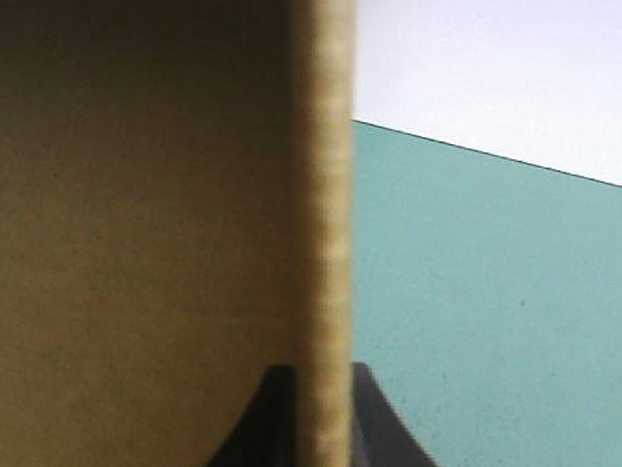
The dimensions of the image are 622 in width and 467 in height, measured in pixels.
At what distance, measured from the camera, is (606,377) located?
0.482 m

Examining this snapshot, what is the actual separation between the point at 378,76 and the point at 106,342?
0.479 m

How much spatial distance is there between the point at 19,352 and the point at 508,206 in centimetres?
46.0

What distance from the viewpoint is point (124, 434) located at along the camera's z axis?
6.83 inches

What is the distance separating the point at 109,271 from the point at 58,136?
0.115 feet

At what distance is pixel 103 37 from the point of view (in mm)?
163

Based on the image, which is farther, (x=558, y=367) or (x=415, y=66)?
(x=415, y=66)

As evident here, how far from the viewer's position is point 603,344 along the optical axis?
497 mm

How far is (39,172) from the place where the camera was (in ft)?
0.548

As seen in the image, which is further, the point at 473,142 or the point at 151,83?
the point at 473,142

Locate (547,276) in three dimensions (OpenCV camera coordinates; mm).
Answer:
(183, 33, 527)

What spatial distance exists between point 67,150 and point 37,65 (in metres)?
0.021

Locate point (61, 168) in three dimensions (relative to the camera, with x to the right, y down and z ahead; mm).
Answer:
(-61, -16, 166)

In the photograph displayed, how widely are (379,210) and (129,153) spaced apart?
1.306ft

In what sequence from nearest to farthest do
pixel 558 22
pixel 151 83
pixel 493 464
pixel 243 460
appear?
pixel 243 460
pixel 151 83
pixel 493 464
pixel 558 22

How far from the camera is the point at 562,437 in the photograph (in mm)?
454

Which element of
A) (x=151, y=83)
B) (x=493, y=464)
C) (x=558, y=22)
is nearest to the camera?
(x=151, y=83)

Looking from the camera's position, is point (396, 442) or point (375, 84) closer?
point (396, 442)

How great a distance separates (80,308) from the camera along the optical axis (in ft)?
0.557

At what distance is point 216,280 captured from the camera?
167mm

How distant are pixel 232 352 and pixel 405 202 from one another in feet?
1.325

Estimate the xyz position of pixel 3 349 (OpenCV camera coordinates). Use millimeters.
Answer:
(-78, 29, 172)

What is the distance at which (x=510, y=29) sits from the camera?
1.953 ft
